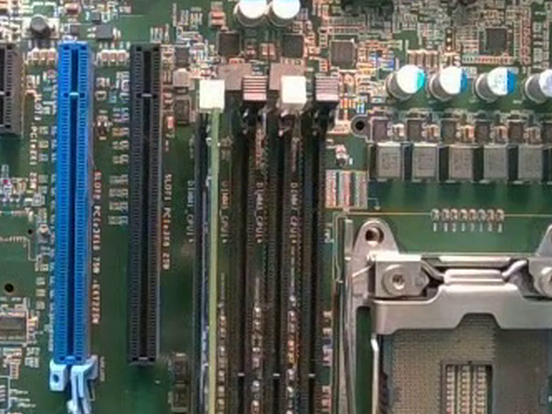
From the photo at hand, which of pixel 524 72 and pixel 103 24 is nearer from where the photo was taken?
pixel 103 24

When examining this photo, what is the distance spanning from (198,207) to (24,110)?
0.193ft

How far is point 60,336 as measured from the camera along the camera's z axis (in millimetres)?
178

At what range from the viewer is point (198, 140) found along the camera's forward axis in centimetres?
19.0

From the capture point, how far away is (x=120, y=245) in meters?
0.189

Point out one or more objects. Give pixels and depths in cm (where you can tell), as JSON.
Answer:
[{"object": "empty CPU socket", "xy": [468, 389], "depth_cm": 20.2}, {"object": "ram", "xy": [213, 271]}]

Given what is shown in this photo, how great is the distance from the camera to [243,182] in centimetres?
19.4

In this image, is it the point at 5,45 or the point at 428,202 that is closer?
the point at 5,45

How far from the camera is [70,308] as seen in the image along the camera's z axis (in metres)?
0.180

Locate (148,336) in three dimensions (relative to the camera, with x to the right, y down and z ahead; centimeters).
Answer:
(-3.7, 3.7, 18.5)

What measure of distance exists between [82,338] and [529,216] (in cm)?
13.7

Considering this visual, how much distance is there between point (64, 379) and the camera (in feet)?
0.569

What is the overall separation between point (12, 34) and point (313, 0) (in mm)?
90

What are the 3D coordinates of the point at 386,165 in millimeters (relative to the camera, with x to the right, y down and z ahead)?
(31, -12, 197)

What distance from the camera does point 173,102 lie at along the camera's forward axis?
192mm

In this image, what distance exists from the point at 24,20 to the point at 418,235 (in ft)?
0.437

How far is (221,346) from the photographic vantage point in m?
0.191
